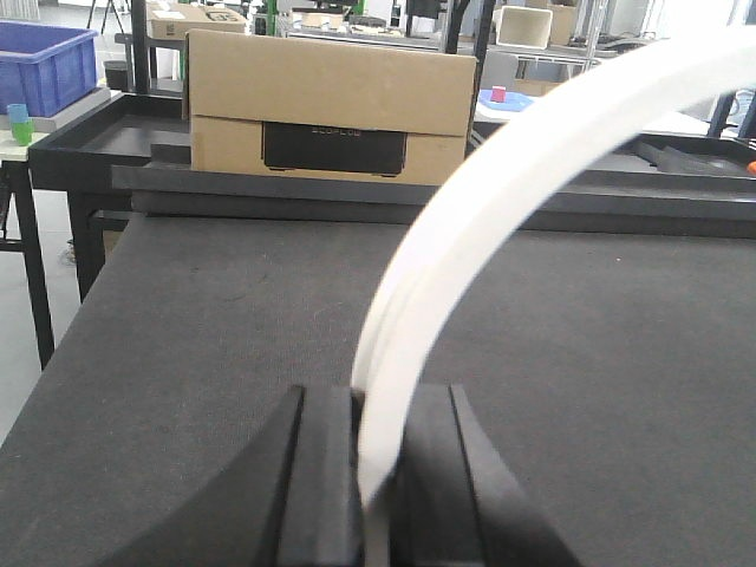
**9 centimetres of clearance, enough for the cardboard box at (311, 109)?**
Nope

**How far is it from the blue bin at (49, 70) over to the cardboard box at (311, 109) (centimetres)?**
84.1 centimetres

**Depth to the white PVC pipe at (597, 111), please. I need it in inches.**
3.4 inches

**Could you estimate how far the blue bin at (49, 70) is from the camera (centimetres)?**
140.4 centimetres

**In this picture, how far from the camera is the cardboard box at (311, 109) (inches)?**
36.9 inches

